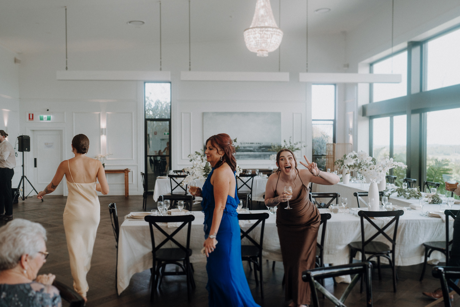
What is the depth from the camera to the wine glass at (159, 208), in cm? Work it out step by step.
Edge pixels: (160, 201), (159, 215)
Actual size across the line of sight ~ 16.7 cm
Size in pixels = sqrt((160 - 159)**2 + (215 - 201)**2) = 14 px
Focal length ~ 340 px
Depth = focal length * actual size / size in pixels = 340 * 16.7 / 14 = 405.6 cm
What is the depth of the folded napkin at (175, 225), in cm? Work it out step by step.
Edge pixels: (167, 223), (182, 223)
Actual size across the line of sight ~ 16.6 cm
Size in pixels = 182 - 167 = 15 px
Depth = focal length * actual size / size in pixels = 340 * 16.6 / 15 = 376.3 cm
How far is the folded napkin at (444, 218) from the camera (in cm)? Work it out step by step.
Edge pixels: (439, 215), (454, 219)
Actual size across the line of sight ~ 18.3 cm
Size in pixels = sqrt((454 - 439)**2 + (219 - 215)**2) = 16 px
Depth = focal length * actual size / size in pixels = 340 * 18.3 / 16 = 388.9 cm
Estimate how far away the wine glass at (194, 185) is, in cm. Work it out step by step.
Edge pixels: (190, 181), (198, 203)
Actual size across the line of sight ~ 21.3 cm
Size in pixels = sqrt((198 - 190)**2 + (203 - 181)**2) = 23 px
Depth = focal length * actual size / size in pixels = 340 * 21.3 / 23 = 314.9 cm
